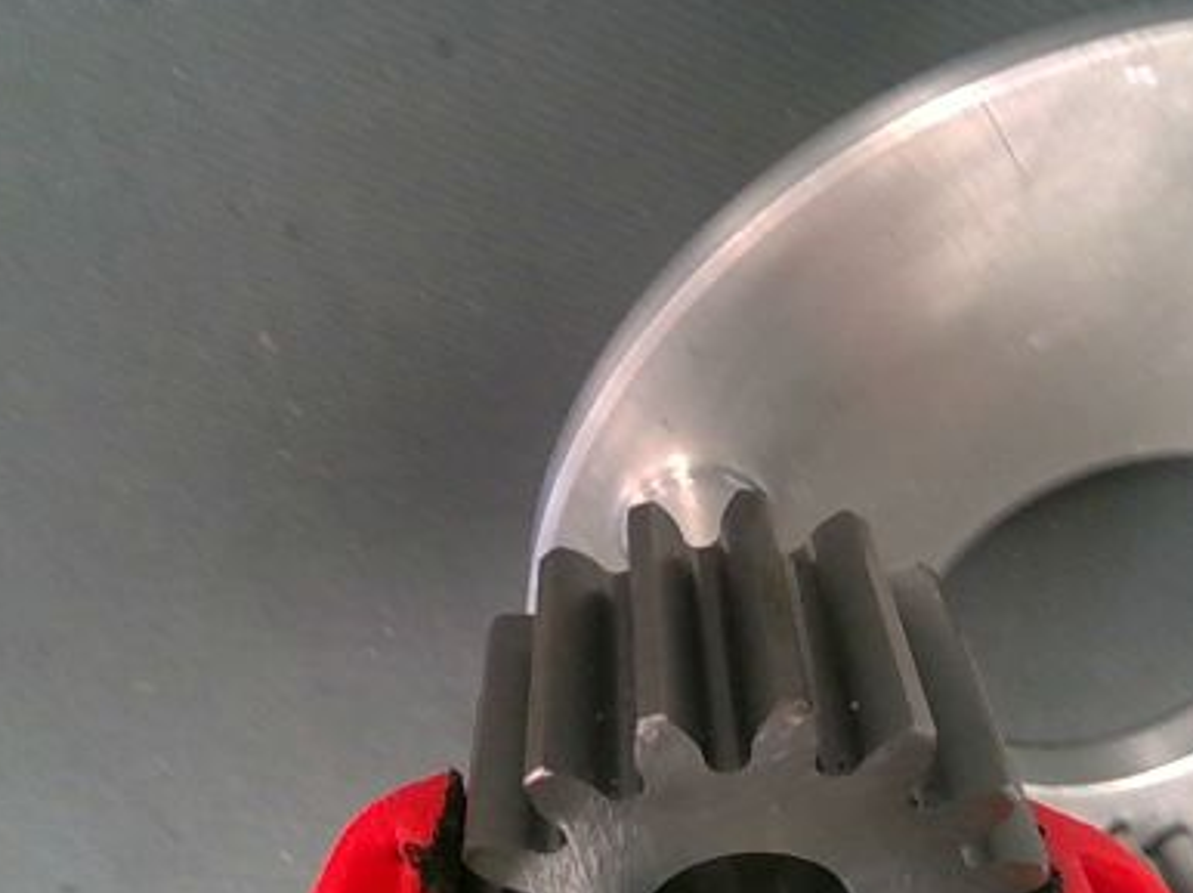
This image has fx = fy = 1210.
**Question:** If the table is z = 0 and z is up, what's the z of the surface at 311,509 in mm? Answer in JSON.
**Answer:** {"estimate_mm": 0}

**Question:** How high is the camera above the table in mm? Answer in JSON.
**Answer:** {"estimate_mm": 112}

